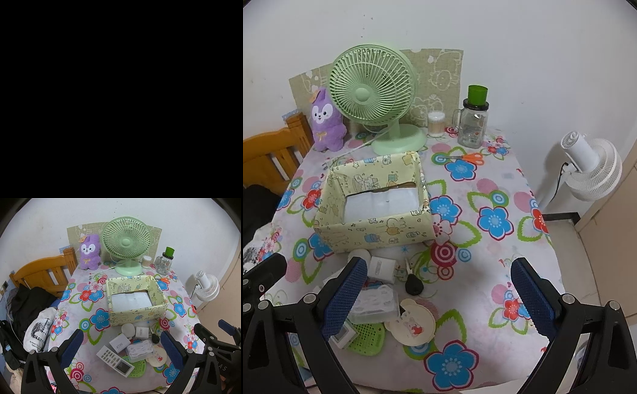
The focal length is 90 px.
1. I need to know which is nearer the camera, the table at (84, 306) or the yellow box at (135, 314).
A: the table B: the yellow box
B
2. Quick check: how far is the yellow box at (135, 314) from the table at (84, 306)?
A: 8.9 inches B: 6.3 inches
A
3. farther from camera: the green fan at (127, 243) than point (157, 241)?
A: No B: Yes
A
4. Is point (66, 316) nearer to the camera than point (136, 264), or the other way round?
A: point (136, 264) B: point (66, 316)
B
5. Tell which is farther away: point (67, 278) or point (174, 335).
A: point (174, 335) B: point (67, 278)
B
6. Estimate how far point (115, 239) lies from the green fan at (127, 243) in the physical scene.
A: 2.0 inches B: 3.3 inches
A
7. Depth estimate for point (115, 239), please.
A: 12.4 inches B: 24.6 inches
A
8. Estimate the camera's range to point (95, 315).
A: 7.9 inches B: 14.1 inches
B
